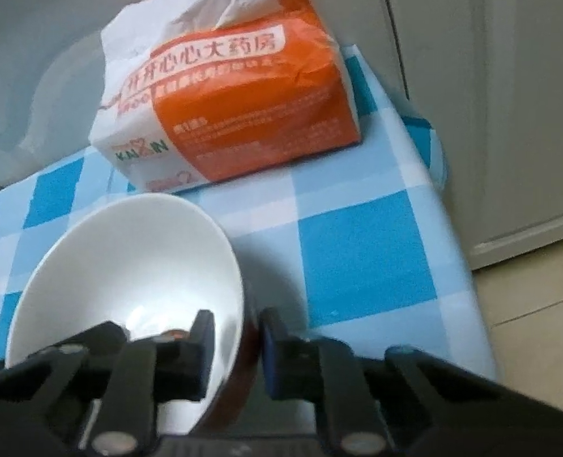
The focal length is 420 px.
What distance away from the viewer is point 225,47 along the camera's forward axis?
0.545 feet

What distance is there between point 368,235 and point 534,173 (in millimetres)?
332

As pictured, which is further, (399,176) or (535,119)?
(535,119)

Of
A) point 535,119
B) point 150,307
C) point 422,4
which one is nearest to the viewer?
point 150,307

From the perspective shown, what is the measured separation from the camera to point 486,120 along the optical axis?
322 millimetres

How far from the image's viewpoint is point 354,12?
23.1cm

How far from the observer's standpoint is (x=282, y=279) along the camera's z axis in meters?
0.177

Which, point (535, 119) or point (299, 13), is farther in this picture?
point (535, 119)

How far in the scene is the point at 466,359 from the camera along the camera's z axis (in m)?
0.134

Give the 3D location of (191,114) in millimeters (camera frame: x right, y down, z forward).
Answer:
(-37, -48, 170)

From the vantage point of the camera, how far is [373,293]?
0.160 meters

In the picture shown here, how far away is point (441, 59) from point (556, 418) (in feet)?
0.874

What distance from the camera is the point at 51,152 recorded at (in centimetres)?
28.8

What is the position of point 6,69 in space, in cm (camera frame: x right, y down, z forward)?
(-18.0, -10.6, 22.0)

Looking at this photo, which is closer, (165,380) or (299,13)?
(165,380)

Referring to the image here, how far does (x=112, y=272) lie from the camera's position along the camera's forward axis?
0.511 ft

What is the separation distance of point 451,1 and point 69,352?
0.905 ft

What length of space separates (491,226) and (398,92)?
27.6cm

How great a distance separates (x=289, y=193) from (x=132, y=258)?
80mm

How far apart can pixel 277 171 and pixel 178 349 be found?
13.2 cm

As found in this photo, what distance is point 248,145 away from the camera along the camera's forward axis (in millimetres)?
187

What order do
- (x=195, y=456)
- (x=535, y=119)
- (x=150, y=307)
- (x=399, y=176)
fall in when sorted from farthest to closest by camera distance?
(x=535, y=119) → (x=399, y=176) → (x=150, y=307) → (x=195, y=456)

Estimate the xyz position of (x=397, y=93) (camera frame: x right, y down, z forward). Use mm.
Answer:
(87, -98, 291)
